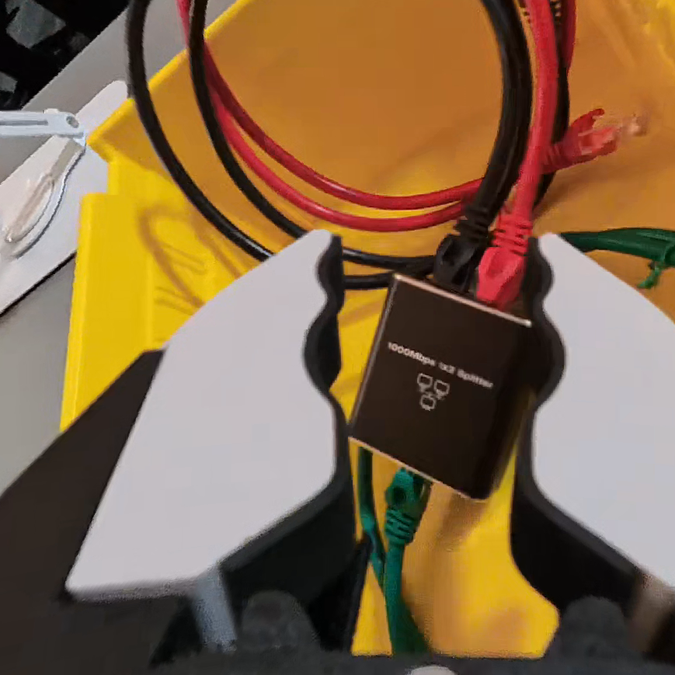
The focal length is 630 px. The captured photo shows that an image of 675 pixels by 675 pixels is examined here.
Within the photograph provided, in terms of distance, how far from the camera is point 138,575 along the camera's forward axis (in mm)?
71

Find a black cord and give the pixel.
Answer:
(137, 30)

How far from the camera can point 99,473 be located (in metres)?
0.082

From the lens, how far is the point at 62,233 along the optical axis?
1.664 ft

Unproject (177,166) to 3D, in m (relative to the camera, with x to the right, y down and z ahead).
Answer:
(-0.051, -0.059, 0.215)

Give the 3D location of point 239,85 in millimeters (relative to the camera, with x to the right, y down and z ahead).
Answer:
(-37, -102, 251)

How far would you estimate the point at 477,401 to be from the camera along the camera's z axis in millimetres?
145

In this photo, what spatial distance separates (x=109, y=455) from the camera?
8.4 cm

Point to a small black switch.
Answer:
(446,389)

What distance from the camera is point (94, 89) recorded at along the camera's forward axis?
0.582m

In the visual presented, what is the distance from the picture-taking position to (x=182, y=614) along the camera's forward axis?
0.068 meters

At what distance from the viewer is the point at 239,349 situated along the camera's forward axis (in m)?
0.098
